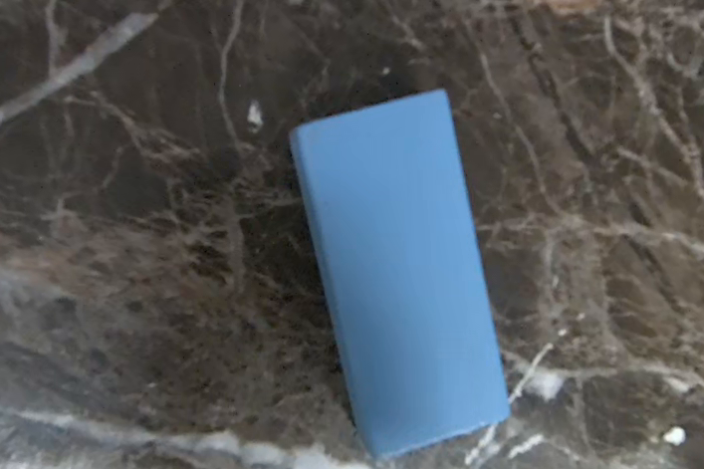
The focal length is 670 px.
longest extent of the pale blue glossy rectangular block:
6.0cm
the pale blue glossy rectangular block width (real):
3.0cm
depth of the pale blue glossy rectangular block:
12.4cm
